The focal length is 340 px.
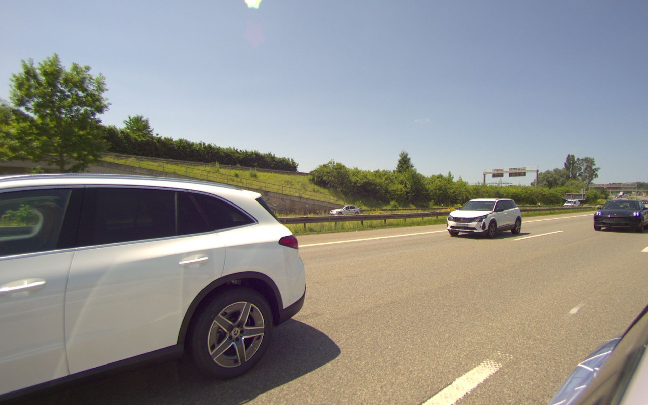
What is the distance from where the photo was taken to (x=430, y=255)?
29.6ft

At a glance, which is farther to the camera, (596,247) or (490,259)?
(596,247)

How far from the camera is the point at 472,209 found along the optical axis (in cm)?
1454

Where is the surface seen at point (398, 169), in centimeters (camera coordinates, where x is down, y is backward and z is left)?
(-504, -6117, -1437)

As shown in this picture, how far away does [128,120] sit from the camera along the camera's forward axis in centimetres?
5345

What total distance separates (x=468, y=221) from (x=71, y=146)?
60.4 ft

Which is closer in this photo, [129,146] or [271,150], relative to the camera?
[129,146]

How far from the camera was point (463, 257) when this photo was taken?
344 inches

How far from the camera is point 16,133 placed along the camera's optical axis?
1494 cm

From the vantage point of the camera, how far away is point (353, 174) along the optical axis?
5479 cm

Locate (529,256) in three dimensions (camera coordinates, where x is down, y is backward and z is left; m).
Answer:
(1.48, -8.96, -5.61)

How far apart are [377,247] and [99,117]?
14914mm

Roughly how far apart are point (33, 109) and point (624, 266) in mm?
22885

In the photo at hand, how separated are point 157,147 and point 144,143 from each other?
1864 millimetres

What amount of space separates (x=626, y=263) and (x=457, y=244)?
4.30m

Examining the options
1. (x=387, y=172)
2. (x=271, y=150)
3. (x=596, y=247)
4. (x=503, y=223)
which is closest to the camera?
(x=596, y=247)

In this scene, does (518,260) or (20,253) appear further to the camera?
(518,260)

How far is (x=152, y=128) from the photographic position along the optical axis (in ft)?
185

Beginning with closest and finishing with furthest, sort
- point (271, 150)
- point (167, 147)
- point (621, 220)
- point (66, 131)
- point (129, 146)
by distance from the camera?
point (66, 131)
point (621, 220)
point (129, 146)
point (167, 147)
point (271, 150)

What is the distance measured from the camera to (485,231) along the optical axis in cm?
1368

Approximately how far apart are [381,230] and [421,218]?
637cm

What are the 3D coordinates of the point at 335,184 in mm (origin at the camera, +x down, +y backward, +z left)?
(-2123, -51851, -2429)

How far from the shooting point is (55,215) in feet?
10.8
